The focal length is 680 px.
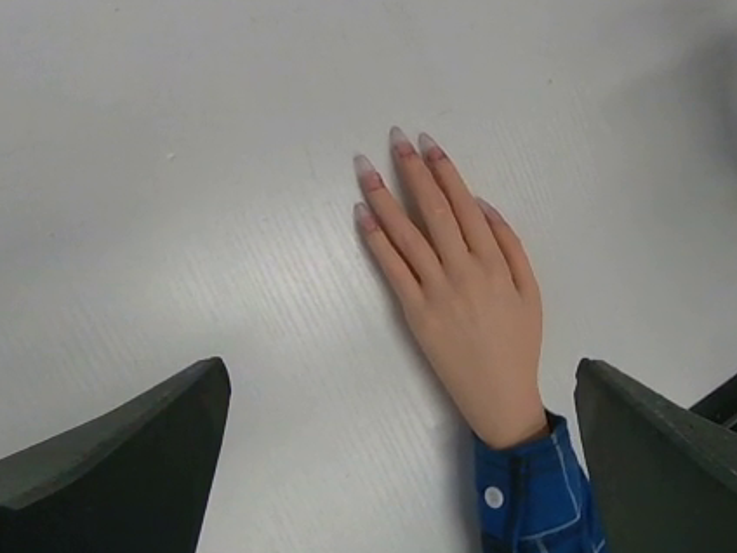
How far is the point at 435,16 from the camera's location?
1.436 ft

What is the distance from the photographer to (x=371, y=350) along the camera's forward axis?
0.41 meters

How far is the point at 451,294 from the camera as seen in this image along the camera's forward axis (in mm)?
397

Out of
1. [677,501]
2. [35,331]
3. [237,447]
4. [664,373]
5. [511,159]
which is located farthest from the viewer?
[664,373]

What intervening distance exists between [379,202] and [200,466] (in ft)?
0.95

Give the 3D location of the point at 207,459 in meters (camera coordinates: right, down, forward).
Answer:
(-0.032, 0.037, 0.138)

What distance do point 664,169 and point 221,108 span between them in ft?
1.04

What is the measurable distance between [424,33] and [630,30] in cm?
16.4

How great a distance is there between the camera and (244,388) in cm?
39.0

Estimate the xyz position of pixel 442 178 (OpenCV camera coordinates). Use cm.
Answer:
(4.6, -6.0, 41.7)

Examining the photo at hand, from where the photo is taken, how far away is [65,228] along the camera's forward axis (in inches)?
14.36

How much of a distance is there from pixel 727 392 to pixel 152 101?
45.2 cm

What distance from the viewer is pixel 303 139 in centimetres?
40.7

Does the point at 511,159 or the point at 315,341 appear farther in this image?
the point at 511,159

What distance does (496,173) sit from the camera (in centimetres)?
44.6

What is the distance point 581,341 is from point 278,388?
8.25 inches

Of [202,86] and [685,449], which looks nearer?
[685,449]

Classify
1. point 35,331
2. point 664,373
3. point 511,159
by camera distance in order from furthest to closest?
point 664,373, point 511,159, point 35,331

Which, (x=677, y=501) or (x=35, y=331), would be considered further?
(x=35, y=331)

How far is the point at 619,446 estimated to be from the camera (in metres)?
0.12

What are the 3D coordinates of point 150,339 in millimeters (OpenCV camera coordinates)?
(-118, 34, 375)

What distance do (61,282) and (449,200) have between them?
0.22 metres

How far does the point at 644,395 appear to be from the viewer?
0.12 m
